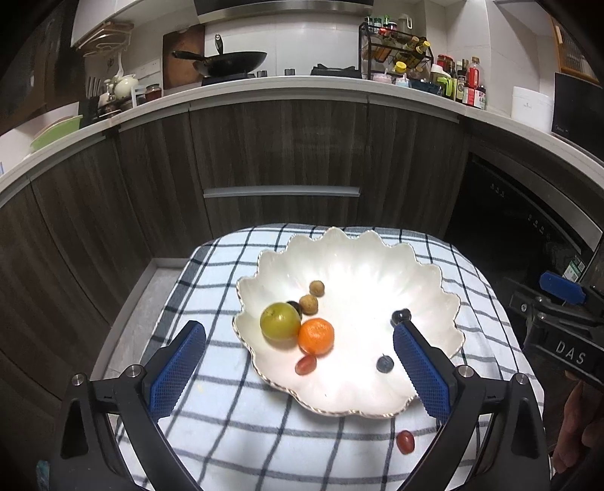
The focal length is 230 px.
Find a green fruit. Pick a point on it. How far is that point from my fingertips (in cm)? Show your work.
Where the fingertips would meet: pixel (299, 318), depth ≈ 13.1 cm
Green fruit: pixel (279, 319), depth ≈ 25.2 cm
Forward = object depth - fingertip depth = 25.2 - 13.1 = 12.1 cm
Right of the fingertips ≈ -2.2 cm
Down from the fingertips ≈ 3.5 cm
Total distance = sqrt(forward^2 + right^2 + down^2) = sqrt(12.1^2 + (-2.2)^2 + 3.5^2) = 12.8 cm
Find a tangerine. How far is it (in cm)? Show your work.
Pixel: (315, 336)
Opposite edges: (298, 336), (334, 336)
Size in the image = 334 - 298 = 36 px
Physical size ≈ 4.2 cm
Depth = focal length * physical size / size in the image = 230 * 4.2 / 36 = 26.8 cm
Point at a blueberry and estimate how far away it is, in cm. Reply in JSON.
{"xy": [384, 365], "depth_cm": 24.0}
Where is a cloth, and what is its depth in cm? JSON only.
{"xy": [240, 433], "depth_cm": 19.2}
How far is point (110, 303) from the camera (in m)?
0.695
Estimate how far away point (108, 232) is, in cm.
68.9
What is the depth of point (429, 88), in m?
0.586
